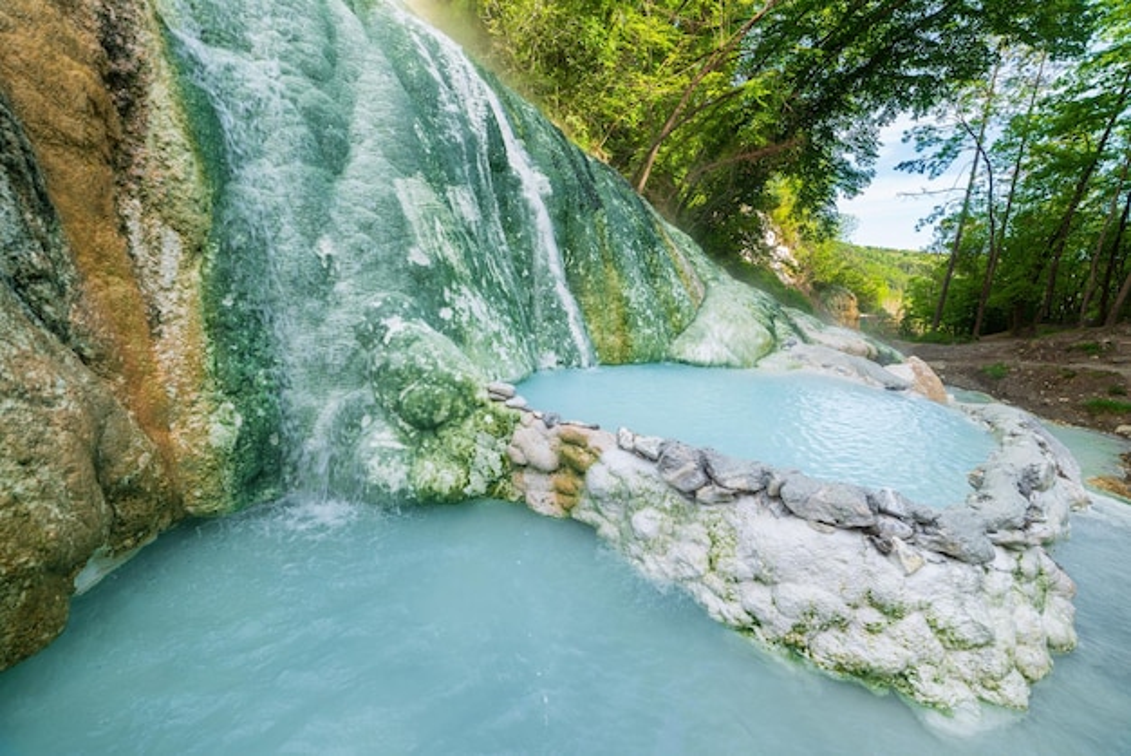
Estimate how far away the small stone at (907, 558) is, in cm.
300.0
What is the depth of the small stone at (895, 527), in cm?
308.6
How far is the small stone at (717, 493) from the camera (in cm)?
352.3
